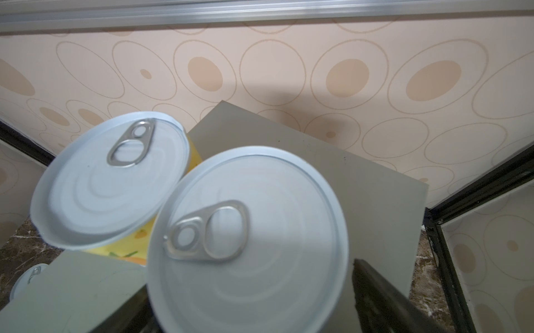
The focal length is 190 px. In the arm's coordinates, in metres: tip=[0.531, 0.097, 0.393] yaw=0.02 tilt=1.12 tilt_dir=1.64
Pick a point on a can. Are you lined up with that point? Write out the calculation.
Can: pixel (247, 262)
Going straight down, the gripper lands at: (264, 271)
Error right in the image ≈ -0.003 m
Error up in the image ≈ -0.003 m
Image right, in the arm's axes = (cos(yaw), sin(yaw)) = (cos(0.02), sin(0.02)) = (1.000, 0.020)
Image up, in the arm's axes = (-sin(yaw), cos(yaw)) = (-0.020, 1.000)
Move = error right · image right + error up · image up = -0.003 · (1.000, 0.020) + (-0.003) · (-0.020, 1.000) = (-0.003, -0.003) m
Goal = tip + move = (0.531, 0.097) + (-0.003, -0.003) = (0.528, 0.094) m
Length of the move = √((-0.003)² + (-0.003)²) = 0.004 m
Lined up (within 0.02 m)? 0.004 < 0.02, so yes
